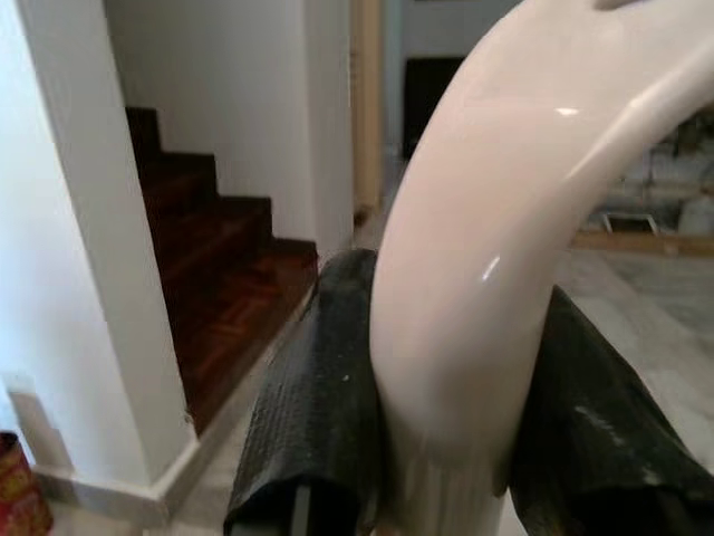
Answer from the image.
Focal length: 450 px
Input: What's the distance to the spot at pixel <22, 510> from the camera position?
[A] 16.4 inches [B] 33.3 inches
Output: [B] 33.3 inches
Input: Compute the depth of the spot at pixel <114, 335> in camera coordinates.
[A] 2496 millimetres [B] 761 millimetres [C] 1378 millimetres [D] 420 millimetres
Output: [B] 761 millimetres
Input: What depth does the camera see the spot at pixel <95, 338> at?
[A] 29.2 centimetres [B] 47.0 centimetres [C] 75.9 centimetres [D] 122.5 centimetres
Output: [C] 75.9 centimetres
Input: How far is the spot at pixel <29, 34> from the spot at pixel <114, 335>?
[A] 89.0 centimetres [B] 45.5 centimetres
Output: [B] 45.5 centimetres
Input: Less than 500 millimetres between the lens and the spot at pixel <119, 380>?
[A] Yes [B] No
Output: [B] No
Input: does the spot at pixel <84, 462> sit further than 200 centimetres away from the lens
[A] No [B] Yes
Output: [A] No
